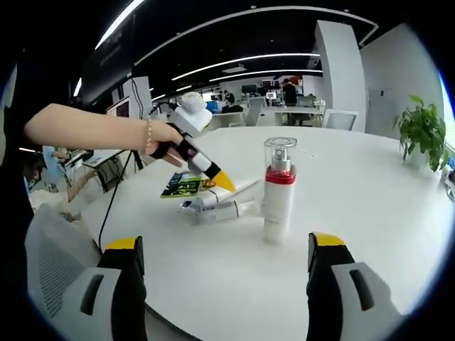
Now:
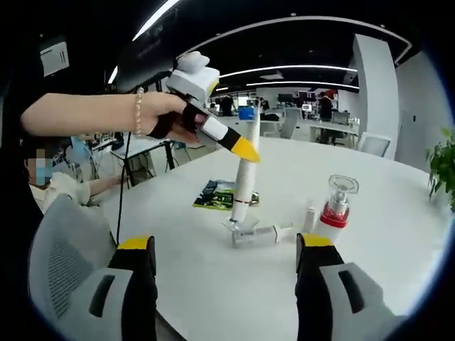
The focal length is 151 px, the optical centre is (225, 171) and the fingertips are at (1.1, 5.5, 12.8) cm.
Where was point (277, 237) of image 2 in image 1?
[238, 211]
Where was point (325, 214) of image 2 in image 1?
[270, 173]
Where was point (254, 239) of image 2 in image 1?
[215, 213]
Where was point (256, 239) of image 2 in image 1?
[217, 212]
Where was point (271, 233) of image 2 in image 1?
[232, 207]
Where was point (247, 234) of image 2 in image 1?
[209, 209]
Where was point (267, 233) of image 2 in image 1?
[228, 207]
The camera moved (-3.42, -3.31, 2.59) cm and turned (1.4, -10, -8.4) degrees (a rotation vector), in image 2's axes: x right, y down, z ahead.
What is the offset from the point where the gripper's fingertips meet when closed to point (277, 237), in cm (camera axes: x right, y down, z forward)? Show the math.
In image 1: (238, 211)
Lens distortion: too large to triangulate
Depth ~ 25.3 cm
Right of the camera ~ 9.9 cm
Down from the camera ~ 12.6 cm
Offset = (right, down, depth) - fingertips = (9.9, 12.6, 25.3) - (1.1, 5.5, 12.8) = (8.8, 7.1, 12.5) cm
Between the fingers? no
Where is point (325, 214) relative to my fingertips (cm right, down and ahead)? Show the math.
In image 1: (270, 173)
Lens distortion: too large to triangulate
Depth ~ 14.3 cm
Right of the camera ~ 11.8 cm
Down from the camera ~ 5.1 cm
Offset = (right, down, depth) - fingertips = (11.8, 5.1, 14.3) - (1.1, 5.5, 12.8) = (10.7, -0.4, 1.5) cm
Between the fingers? no
